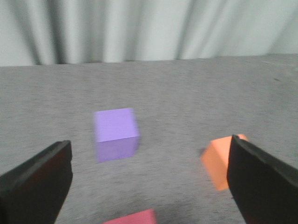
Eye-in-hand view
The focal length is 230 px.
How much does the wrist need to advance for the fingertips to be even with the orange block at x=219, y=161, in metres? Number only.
0.207
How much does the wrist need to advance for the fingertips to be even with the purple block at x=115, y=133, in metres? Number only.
0.213
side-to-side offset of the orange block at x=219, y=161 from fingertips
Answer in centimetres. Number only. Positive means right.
11.3
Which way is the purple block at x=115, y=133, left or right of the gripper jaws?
left
